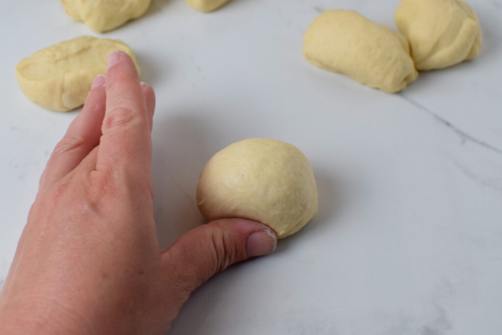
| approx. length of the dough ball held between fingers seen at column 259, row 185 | 0.059 m. |
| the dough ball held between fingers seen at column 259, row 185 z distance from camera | 0.307 m. |
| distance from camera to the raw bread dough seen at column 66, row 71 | 0.374 m. |
